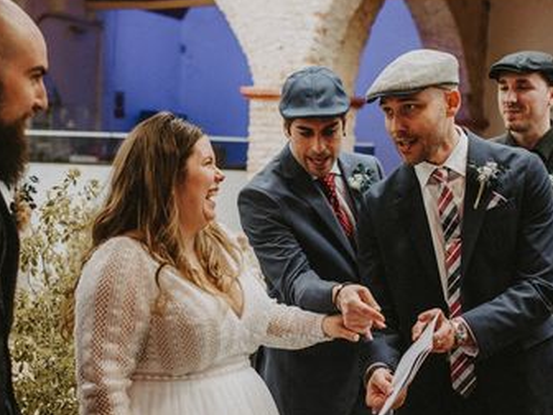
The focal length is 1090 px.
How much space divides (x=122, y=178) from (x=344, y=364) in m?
1.13

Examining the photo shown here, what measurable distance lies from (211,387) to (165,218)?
451mm

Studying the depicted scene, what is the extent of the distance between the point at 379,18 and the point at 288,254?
43.6ft

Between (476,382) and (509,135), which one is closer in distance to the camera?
(476,382)

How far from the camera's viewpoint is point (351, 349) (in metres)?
3.59

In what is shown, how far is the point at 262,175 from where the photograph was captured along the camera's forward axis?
145 inches

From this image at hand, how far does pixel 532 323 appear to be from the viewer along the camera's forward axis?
2.93 meters

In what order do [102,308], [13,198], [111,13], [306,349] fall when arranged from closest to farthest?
[102,308] → [306,349] → [13,198] → [111,13]

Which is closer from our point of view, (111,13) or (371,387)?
(371,387)

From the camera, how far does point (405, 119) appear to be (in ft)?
9.80

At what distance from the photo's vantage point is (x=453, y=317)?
2949 mm

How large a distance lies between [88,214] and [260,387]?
2.05 metres

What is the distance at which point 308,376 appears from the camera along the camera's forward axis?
11.7 ft

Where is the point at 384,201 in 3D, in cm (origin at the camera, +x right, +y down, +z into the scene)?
(30, -2, 308)

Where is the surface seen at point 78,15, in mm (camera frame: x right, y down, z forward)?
(-2996, -2894, 16760)

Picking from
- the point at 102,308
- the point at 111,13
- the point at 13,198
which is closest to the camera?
the point at 102,308

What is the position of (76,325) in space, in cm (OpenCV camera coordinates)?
(-49, 29, 271)

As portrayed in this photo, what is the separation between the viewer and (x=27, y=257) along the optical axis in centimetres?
477

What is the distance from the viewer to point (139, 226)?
9.10 feet

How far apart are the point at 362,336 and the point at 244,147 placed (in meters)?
10.2

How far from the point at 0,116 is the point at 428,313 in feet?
3.64

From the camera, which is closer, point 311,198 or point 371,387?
point 371,387

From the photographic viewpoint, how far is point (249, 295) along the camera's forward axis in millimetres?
2965
